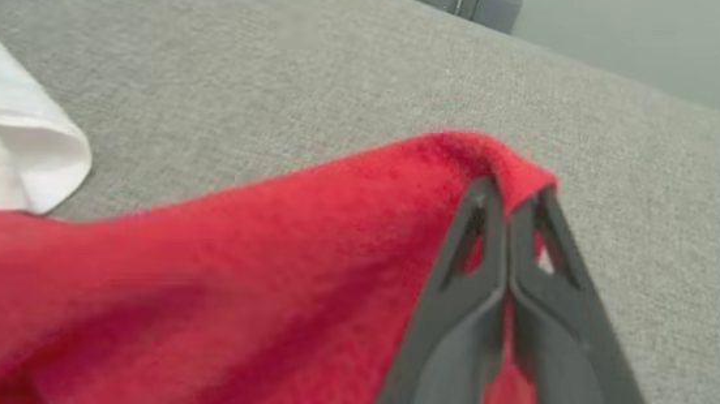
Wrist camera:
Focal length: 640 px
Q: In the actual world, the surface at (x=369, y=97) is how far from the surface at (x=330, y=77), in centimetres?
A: 1.9 cm
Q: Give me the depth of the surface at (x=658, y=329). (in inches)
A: 8.9 in
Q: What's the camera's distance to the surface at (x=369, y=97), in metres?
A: 0.280 m
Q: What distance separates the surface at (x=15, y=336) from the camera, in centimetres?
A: 13.5 cm
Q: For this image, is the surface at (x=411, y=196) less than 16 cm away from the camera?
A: Yes
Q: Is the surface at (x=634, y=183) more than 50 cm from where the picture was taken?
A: No
